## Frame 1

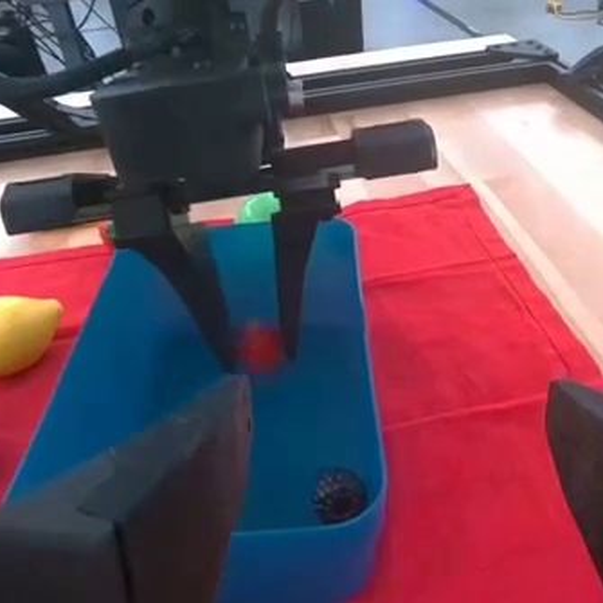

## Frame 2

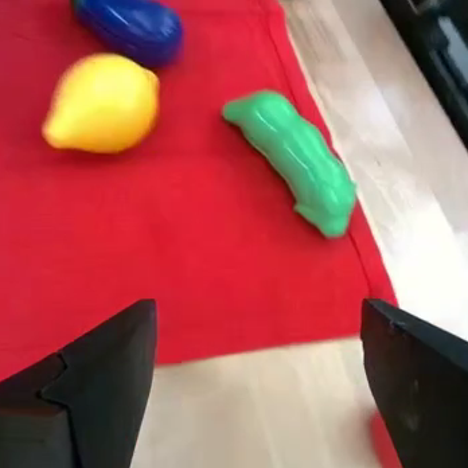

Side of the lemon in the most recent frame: left.
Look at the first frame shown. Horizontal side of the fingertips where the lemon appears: left
